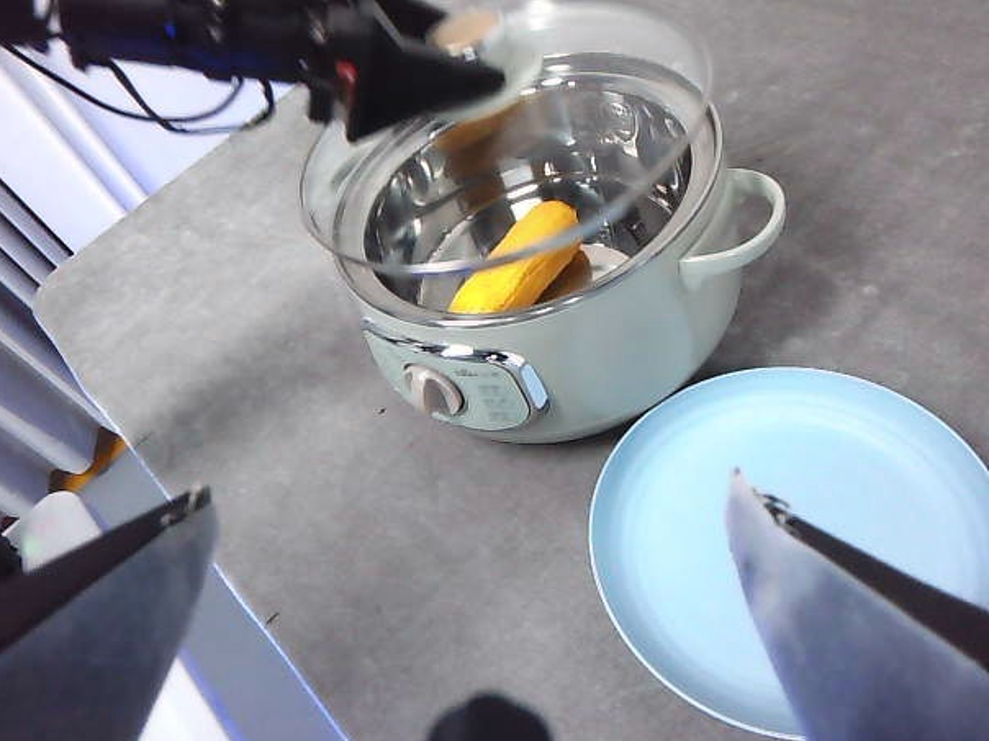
- how far to the open steamer at (596, 342) from the fingertips
- 25.9cm
- The lid at (596, 113) is the target. How far do I shift sideways and vertically to align?
- Right by 7.8cm, up by 5.1cm
- how far is the yellow corn at (516, 269) off the gripper centerline, left or right?
- Right by 2.5cm
- distance camera the lid at (596, 113)
- 47.7cm
- Question for the scene: gripper goes 52cm ahead in its facing direction — is the yellow corn at (516, 269) still beyond it?
- Nope
